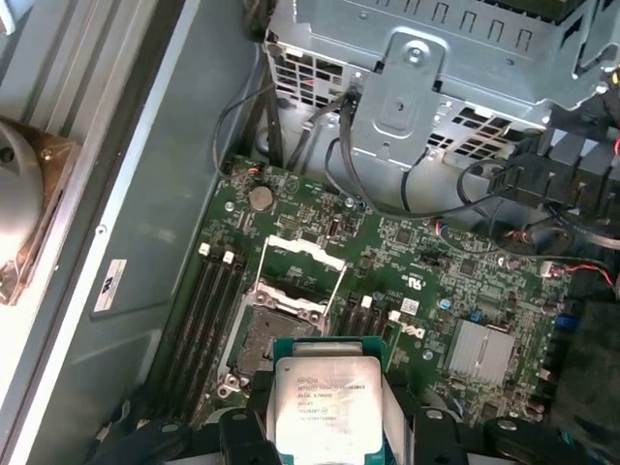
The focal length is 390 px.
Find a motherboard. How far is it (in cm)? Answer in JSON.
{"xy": [294, 259], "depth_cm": 32.0}
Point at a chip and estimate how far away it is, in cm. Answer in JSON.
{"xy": [468, 268], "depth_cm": 31.6}
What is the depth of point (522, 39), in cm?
24.6
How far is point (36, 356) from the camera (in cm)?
17.0
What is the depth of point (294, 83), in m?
0.304
